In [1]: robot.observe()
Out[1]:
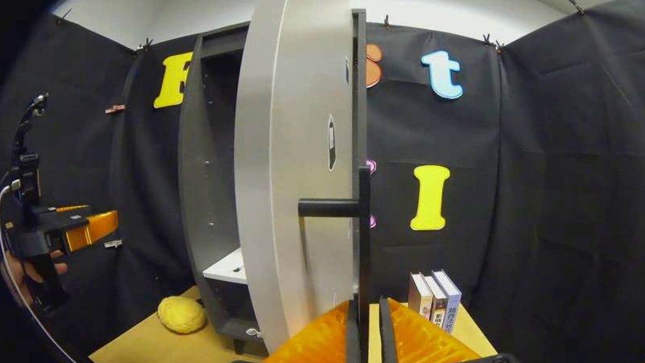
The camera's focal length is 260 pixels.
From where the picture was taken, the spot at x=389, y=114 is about 99.0 cm away.
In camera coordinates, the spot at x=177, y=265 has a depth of 78.3 cm.
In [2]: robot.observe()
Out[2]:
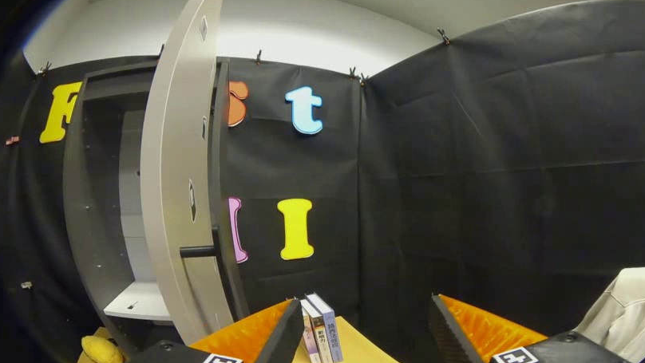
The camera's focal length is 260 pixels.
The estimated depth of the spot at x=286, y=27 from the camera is 134.0 cm.
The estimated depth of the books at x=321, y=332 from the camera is 57.5 cm.
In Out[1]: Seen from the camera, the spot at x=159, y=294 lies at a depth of 74.9 cm.
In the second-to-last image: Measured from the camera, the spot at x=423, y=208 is 99.6 cm away.
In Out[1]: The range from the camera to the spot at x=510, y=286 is 78.8 cm.
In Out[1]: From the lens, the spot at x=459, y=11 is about 104.2 cm away.
